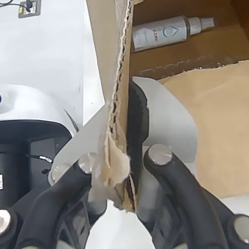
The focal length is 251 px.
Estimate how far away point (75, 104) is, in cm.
104.2
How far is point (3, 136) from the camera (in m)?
0.712
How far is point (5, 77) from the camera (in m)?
1.128
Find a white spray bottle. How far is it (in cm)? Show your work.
Position in the image: (168, 30)
Edge pixels: (170, 18), (176, 43)
Span in the image = sqrt((176 - 170)^2 + (43 - 18)^2) = 26 px
Actual span ≈ 3.8 cm
Distance from the camera = focal length * actual span / span in the image = 251 * 3.8 / 26 = 36.7 cm
